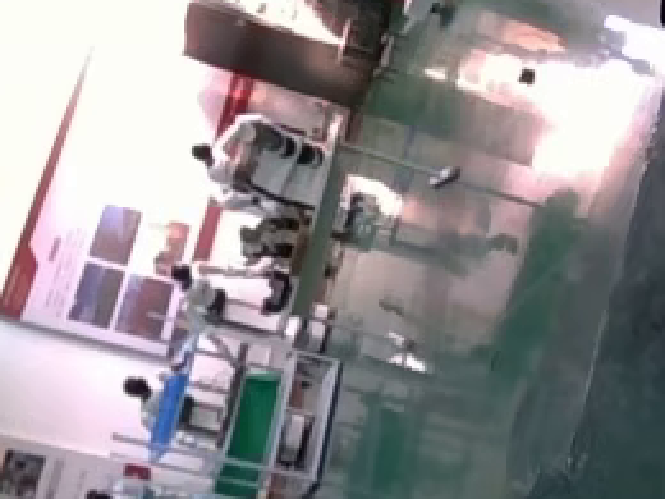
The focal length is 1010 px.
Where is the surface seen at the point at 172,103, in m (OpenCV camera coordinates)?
(-1.199, -1.093, 8.012)

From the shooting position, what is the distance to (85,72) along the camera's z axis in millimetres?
8034

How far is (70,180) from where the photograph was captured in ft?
25.436

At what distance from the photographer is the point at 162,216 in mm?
7697

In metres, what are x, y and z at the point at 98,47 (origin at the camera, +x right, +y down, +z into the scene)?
(-1.763, -1.520, 8.109)

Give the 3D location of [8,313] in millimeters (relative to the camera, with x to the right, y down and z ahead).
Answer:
(-2278, 469, 7375)

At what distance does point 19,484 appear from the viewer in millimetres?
6834

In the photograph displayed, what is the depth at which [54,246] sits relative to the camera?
755.9 centimetres

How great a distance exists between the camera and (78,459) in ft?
22.811

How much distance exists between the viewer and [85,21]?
8.132 metres

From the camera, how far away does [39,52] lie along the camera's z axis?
805.2 centimetres

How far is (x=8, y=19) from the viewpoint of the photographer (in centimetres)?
806.3
